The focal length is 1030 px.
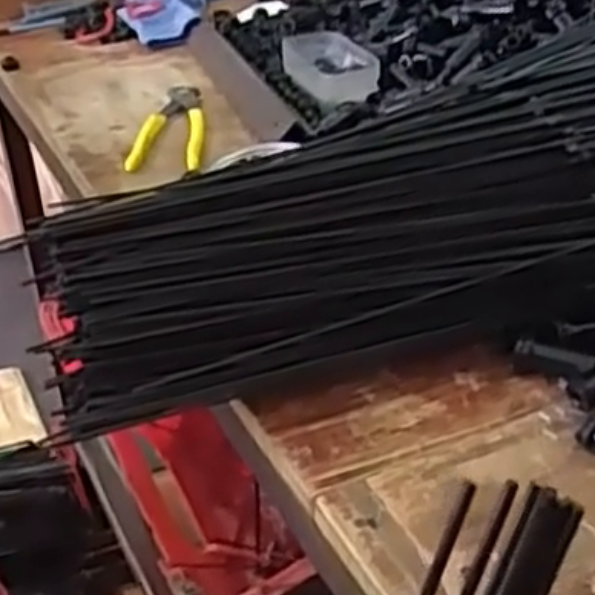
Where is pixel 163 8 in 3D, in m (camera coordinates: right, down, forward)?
(-0.146, -0.316, 1.125)

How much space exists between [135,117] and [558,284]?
50.9cm

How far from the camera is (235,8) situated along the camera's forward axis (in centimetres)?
118.3

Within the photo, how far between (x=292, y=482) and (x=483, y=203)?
0.195 m

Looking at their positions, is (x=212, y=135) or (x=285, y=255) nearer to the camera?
(x=285, y=255)

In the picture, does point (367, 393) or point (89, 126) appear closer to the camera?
point (367, 393)

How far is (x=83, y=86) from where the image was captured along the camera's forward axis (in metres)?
1.022

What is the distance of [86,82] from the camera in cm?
102.8

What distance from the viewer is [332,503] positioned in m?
0.511

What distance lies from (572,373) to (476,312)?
0.209ft

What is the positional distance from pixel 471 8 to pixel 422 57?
2.51 inches

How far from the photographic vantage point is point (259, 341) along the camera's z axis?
55.7cm

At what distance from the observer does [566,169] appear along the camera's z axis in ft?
1.976

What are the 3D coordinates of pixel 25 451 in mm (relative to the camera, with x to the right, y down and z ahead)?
(-431, 244, 1646)

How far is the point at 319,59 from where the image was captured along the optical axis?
3.083 feet

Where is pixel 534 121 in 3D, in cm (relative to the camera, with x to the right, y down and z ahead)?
(14.3, -10.6, 62.3)

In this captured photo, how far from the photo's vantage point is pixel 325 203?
590 mm

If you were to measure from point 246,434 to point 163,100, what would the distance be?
47.5 centimetres

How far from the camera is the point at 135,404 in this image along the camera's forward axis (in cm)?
54.5

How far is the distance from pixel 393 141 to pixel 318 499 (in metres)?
0.225

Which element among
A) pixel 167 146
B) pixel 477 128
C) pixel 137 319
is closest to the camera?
pixel 137 319

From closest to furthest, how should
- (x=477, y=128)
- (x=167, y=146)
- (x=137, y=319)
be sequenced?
(x=137, y=319) → (x=477, y=128) → (x=167, y=146)

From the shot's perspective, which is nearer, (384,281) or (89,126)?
(384,281)
